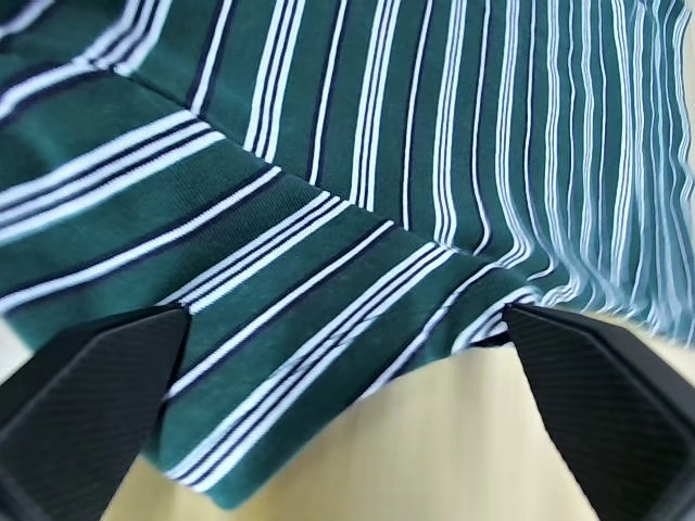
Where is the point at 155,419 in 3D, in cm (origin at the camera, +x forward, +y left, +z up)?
(7.7, 4.5, -3.3)

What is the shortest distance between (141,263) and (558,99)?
0.231 meters

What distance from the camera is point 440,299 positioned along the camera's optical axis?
11.6 cm

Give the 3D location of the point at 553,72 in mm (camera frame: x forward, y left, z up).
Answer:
(196, -122, 124)

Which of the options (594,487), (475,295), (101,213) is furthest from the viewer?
(475,295)

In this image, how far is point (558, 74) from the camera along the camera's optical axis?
0.653 ft

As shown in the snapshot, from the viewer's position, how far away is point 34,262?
8.2cm

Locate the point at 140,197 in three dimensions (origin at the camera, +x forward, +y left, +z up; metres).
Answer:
(0.089, 0.056, 0.023)

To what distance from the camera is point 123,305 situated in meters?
0.087

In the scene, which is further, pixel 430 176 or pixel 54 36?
pixel 430 176

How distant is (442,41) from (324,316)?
0.498 feet

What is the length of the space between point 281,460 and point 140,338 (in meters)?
0.060

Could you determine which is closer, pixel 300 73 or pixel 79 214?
pixel 79 214

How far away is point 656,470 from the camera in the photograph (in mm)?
51

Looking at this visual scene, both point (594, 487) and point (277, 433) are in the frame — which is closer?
point (594, 487)

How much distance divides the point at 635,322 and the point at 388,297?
7.33 inches

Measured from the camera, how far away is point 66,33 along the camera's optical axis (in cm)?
8.4

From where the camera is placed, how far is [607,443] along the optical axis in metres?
0.061

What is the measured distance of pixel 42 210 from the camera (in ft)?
0.261

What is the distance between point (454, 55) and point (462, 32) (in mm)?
25

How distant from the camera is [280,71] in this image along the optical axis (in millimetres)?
120

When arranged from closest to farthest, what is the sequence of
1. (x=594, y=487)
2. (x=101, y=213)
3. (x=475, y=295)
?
(x=594, y=487)
(x=101, y=213)
(x=475, y=295)

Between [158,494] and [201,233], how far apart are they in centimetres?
7.8
